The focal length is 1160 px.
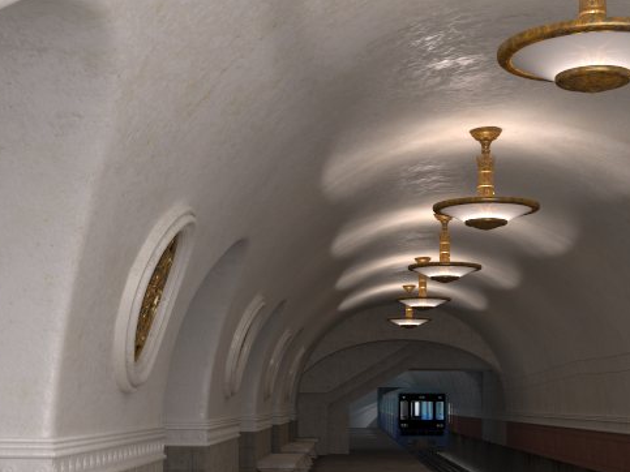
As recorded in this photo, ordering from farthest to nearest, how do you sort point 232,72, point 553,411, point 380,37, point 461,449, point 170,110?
point 461,449
point 553,411
point 380,37
point 232,72
point 170,110

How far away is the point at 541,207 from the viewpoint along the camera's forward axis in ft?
47.0

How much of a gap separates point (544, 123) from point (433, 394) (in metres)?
36.8

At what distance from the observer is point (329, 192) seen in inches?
461

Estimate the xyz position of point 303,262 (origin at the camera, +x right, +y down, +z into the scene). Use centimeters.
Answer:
(-15, 35, 1484)

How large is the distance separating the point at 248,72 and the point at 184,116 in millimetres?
582

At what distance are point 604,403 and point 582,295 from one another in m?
2.38

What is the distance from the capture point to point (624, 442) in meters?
17.4

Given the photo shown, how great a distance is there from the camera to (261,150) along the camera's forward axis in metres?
8.23

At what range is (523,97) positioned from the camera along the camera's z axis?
9.93m

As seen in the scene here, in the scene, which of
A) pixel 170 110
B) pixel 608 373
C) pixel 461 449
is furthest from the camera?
pixel 461 449

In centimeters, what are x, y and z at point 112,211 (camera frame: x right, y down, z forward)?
(-101, -12, 582)

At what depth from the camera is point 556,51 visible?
598cm

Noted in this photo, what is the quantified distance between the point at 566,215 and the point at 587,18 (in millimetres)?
8631

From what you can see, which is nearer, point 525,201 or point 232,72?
point 232,72

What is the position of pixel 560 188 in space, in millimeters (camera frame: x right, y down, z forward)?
(2750, -528, 13062)

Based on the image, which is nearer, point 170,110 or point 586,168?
point 170,110

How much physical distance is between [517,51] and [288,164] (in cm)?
348

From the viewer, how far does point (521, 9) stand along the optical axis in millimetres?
7760

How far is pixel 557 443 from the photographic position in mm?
22935

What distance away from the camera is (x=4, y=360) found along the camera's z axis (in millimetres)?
5566

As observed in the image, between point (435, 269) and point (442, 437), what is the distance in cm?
3205

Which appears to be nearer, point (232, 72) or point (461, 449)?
point (232, 72)
